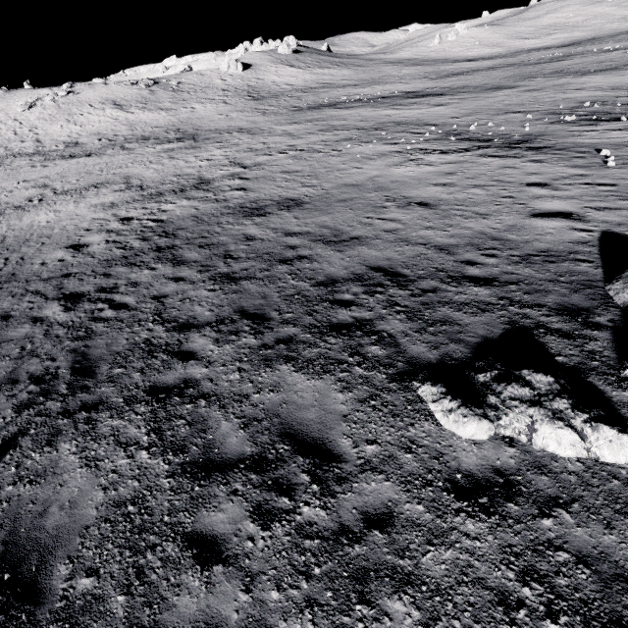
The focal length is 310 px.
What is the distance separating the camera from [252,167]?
21.1 m

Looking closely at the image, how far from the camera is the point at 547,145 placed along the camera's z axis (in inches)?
674

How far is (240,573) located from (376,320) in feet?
17.7

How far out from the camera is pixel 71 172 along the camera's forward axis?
26312 millimetres

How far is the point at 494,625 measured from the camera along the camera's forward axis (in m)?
3.27

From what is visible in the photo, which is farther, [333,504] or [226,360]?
[226,360]

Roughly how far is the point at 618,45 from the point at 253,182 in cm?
6498

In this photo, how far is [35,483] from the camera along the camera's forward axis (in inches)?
201

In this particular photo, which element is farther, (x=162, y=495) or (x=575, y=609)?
(x=162, y=495)

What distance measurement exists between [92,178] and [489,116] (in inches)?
1217

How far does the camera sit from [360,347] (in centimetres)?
688

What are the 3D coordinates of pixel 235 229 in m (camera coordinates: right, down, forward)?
(-3.38, -3.68, 13.61)

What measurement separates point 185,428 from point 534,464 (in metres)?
5.61

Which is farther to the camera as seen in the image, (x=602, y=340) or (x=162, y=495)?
(x=602, y=340)

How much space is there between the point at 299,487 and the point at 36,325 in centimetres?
938

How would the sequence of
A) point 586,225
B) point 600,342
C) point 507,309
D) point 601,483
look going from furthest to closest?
point 586,225 > point 507,309 > point 600,342 > point 601,483

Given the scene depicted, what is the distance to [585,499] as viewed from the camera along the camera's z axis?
406 centimetres

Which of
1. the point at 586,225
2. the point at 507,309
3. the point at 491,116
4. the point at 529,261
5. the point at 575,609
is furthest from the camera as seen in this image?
the point at 491,116

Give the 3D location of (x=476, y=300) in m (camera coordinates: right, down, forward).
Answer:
(4.04, -0.33, 7.81)

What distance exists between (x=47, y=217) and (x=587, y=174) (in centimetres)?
2810

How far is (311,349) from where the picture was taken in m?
7.01

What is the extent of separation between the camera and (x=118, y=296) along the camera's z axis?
10.0 metres

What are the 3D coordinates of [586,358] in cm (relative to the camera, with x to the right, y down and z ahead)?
(516, 85, 595)
